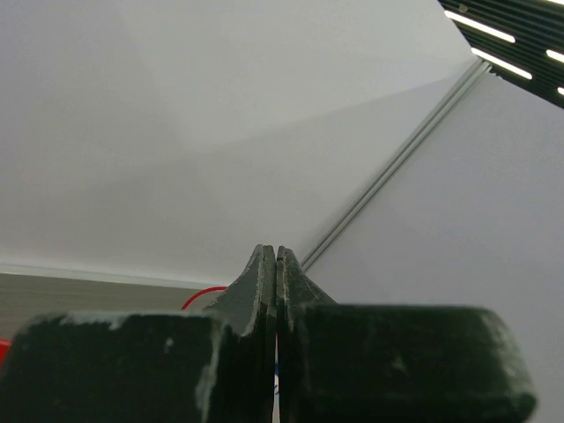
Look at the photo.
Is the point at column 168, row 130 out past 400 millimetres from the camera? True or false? True.
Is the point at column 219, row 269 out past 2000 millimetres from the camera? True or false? False.
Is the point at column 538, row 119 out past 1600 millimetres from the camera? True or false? False.
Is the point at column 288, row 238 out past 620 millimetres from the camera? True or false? True.
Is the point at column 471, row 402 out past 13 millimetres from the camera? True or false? True.
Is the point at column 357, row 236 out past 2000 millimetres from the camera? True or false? False.
